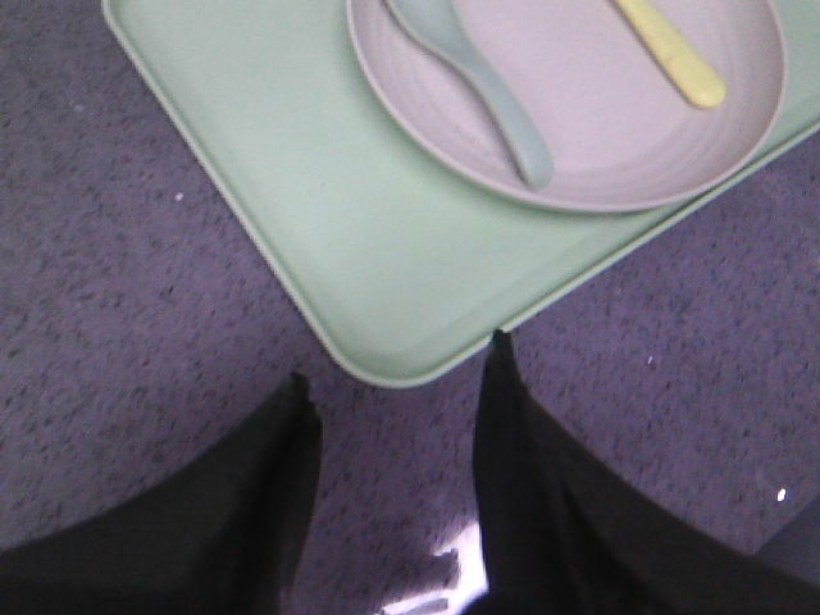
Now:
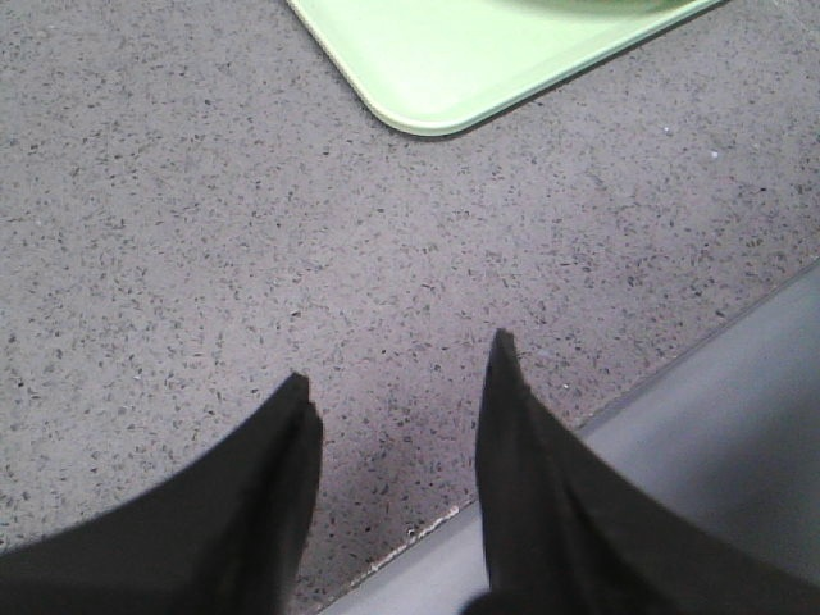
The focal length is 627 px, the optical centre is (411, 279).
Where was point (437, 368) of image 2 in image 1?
out of view
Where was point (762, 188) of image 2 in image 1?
[744, 435]
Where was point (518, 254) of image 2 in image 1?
hidden
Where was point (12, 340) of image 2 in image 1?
out of view
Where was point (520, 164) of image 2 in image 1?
hidden
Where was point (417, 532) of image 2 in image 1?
out of view
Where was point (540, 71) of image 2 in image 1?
[519, 293]
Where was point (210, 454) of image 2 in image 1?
on the gripper
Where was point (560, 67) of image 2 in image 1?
[541, 291]
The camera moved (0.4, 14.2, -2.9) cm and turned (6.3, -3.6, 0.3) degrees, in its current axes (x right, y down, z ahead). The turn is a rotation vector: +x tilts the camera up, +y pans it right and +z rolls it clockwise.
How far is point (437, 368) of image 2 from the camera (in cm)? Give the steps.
Match in image 1: out of view, so can't triangulate
Depth by eye ≈ 24.8 cm
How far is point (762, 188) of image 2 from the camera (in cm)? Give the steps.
Match in image 1: (744, 435)
Lens distortion: small
With the camera's turn undone = (744, 435) rotated by (-6.3, 3.6, -0.3) degrees = (810, 516)
Disparity in y = 516 − 188 = 328 px
Pixels from centre = 516 − 279 = 237 px
Depth = (focal length × move down − pixels from centre × move ahead) ÷ disparity = (627 × 14.2 − 237 × (-2.9)) ÷ 328 = (8903.4 − (-687.3)) ÷ 328 = 9590.7 ÷ 328 = 29.2 cm
